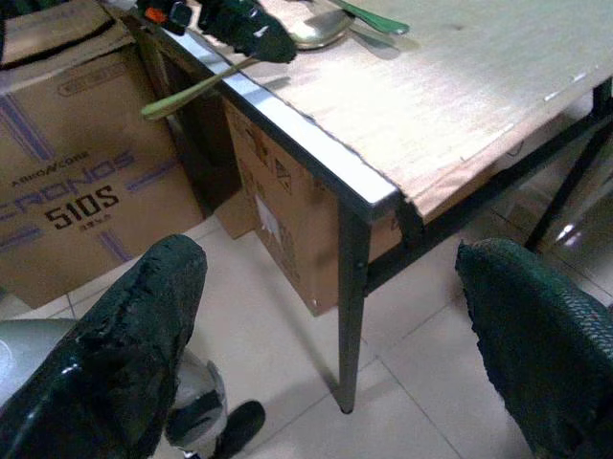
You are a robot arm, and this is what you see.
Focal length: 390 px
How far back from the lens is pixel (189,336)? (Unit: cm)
~9.1 centimetres
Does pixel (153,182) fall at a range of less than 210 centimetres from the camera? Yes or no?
yes
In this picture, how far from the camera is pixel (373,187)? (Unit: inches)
~11.1 inches
